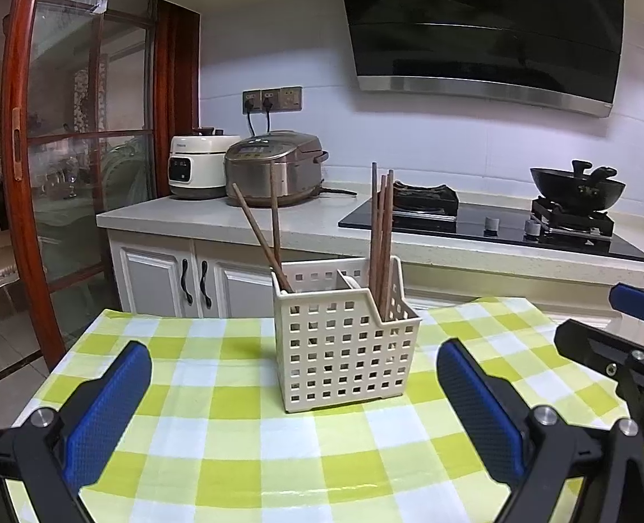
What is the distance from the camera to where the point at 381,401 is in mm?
374

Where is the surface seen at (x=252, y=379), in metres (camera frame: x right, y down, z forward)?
(-0.084, 0.147, 0.408)

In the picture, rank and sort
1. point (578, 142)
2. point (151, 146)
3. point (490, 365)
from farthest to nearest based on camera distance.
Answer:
point (151, 146) > point (578, 142) > point (490, 365)

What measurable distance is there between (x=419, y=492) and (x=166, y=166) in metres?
1.454

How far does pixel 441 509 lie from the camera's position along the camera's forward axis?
9.03 inches

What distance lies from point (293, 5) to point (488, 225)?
1.097 metres

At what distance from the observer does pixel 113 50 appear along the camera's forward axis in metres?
0.977

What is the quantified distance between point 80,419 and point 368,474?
286 millimetres

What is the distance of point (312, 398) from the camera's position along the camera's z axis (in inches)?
13.83

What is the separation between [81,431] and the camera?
56mm

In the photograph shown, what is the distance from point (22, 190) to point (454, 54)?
4.517 ft

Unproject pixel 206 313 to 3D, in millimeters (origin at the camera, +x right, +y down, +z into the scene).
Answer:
(-315, 144, 912)

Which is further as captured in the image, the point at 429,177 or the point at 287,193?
the point at 429,177

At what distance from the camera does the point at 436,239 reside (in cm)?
67.5

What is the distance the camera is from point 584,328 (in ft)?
0.421

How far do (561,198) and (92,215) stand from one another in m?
1.512

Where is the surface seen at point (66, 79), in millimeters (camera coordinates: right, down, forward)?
(-860, -617, 818)

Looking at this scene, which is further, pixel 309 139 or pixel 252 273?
pixel 309 139

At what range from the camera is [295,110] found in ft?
4.032

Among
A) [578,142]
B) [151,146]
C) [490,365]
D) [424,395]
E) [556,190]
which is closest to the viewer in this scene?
[424,395]

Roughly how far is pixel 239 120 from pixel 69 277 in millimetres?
912

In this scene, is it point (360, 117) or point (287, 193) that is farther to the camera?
point (360, 117)

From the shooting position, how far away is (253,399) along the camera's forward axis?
1.219ft
